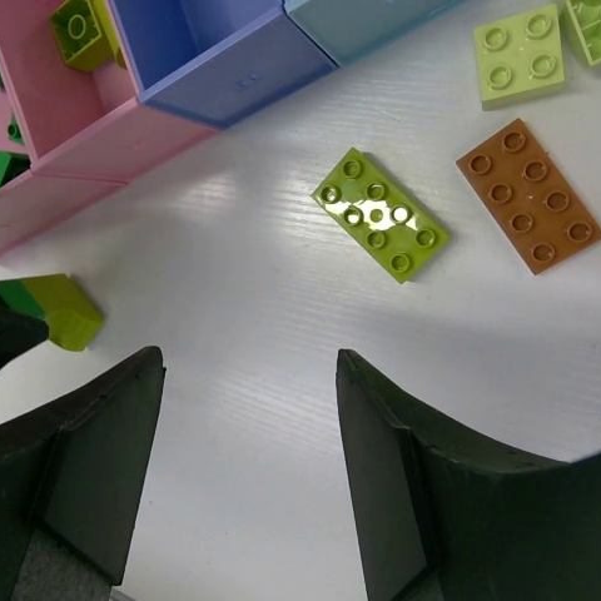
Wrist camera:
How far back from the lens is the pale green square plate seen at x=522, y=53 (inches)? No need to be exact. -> In this image, the depth of the pale green square plate seen at x=522, y=53 is roughly 8 in.
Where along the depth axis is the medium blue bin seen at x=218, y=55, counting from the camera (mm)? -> The medium blue bin seen at x=218, y=55 is at a depth of 199 mm.
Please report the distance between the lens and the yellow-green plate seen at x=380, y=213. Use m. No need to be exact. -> The camera is separated from the yellow-green plate seen at x=380, y=213 by 0.23 m.
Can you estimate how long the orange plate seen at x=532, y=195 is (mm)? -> End to end, the orange plate seen at x=532, y=195 spans about 62 mm.
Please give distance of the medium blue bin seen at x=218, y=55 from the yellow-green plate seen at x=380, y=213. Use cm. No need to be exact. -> The direct distance between the medium blue bin seen at x=218, y=55 and the yellow-green plate seen at x=380, y=213 works out to 10 cm.
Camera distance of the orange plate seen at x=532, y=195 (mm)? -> The distance between the lens and the orange plate seen at x=532, y=195 is 214 mm.
